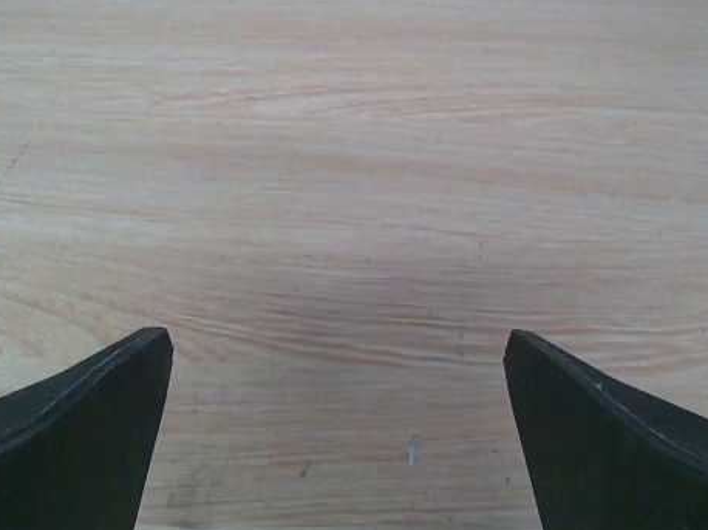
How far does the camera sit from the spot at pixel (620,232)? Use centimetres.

25.4cm

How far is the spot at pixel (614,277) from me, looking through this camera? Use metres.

0.242m

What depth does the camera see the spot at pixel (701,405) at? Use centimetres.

21.5cm

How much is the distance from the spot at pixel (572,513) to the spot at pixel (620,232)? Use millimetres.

175mm

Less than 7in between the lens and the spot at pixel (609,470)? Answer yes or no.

yes

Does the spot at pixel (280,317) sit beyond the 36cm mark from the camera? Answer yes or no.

no

